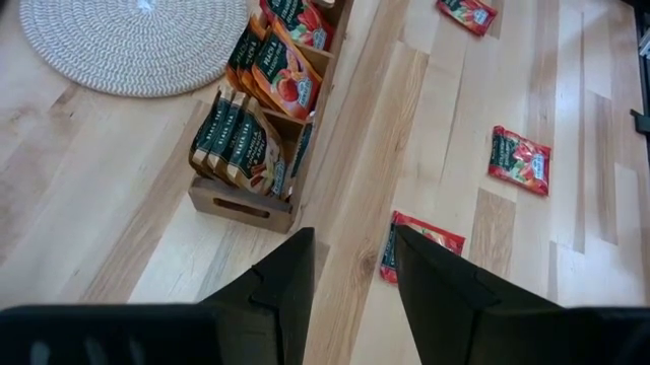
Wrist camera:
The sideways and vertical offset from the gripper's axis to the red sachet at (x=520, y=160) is 8.1 in to the right and 1.7 in down.
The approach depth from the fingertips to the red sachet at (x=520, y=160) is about 10.2 in.
